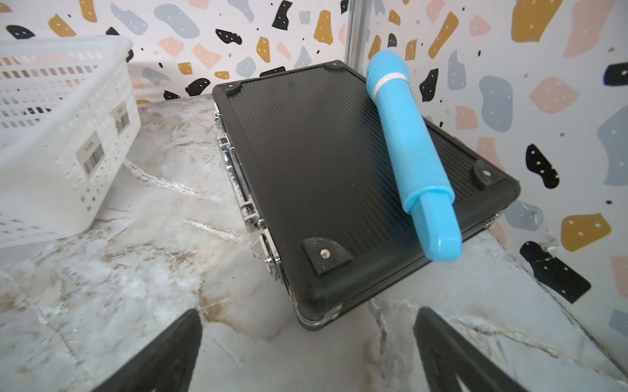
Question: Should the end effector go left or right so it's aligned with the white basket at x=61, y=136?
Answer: Left.

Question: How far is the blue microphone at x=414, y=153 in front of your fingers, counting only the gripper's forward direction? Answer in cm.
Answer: 9.2 cm.

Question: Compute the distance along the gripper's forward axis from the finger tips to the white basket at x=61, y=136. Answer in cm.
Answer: 11.0 cm.

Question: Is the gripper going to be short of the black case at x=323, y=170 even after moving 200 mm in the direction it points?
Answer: No.

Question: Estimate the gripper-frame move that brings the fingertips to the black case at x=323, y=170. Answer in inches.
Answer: 0.4 in to the right, 0.8 in up, 4.5 in forward.

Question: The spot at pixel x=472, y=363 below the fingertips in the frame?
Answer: Yes.

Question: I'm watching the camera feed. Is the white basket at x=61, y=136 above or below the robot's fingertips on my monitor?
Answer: Above.

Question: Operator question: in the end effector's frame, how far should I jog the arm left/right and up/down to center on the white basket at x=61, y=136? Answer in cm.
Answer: 19.7 cm to the left, 4.9 cm up.

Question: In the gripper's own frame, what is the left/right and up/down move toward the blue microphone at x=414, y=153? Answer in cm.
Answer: 7.5 cm to the right, 4.2 cm up.

